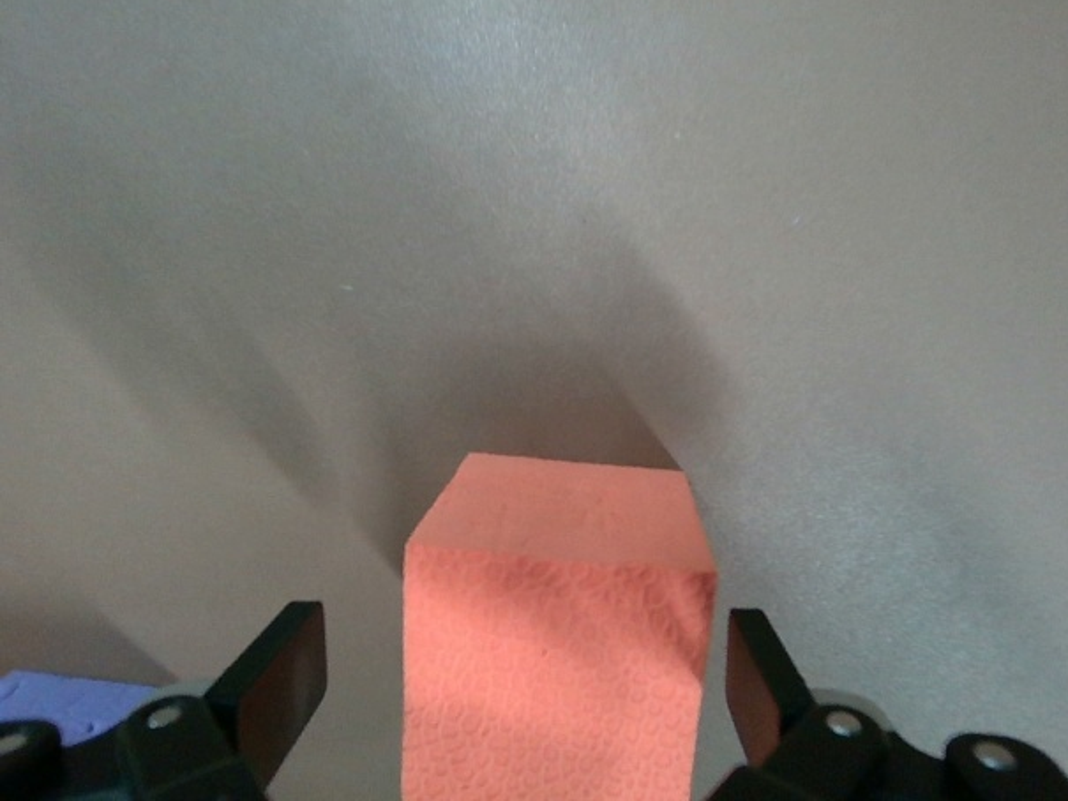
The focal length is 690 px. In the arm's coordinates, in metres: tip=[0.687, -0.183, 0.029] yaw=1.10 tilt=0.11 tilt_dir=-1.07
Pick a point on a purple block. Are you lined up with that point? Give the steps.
Purple block: at (80, 704)
Where the gripper would land: (527, 643)
Error right in the image ≈ -0.142 m
Error up in the image ≈ -0.039 m
Image right, in the arm's axes = (cos(yaw), sin(yaw)) = (cos(1.10), sin(1.10)) = (0.454, 0.891)
Image up, in the arm's axes = (-sin(yaw), cos(yaw)) = (-0.891, 0.454)
Move = error right · image right + error up · image up = -0.142 · (0.454, 0.891) + (-0.039) · (-0.891, 0.454) = (-0.030, -0.144) m
Goal = tip + move = (0.687, -0.183) + (-0.030, -0.144) = (0.657, -0.327) m
Length of the move = √((-0.030)² + (-0.144)²) = 0.147 m
Lined up (within 0.02 m)? 0.147 ≥ 0.02, so no
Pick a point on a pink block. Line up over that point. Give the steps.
Pink block: at (562, 579)
Where the gripper would land: (527, 643)
Error right in the image ≈ 0.011 m
Error up in the image ≈ 0.031 m
Image right, in the arm's axes = (cos(yaw), sin(yaw)) = (cos(1.10), sin(1.10)) = (0.454, 0.891)
Image up, in the arm's axes = (-sin(yaw), cos(yaw)) = (-0.891, 0.454)
Move = error right · image right + error up · image up = 0.011 · (0.454, 0.891) + 0.031 · (-0.891, 0.454) = (-0.023, 0.024) m
Goal = tip + move = (0.687, -0.183) + (-0.023, 0.024) = (0.664, -0.159) m
Length of the move = √((-0.023)² + 0.024²) = 0.033 m
Already lined up (within 0.02 m)? 0.033 ≥ 0.02, so no
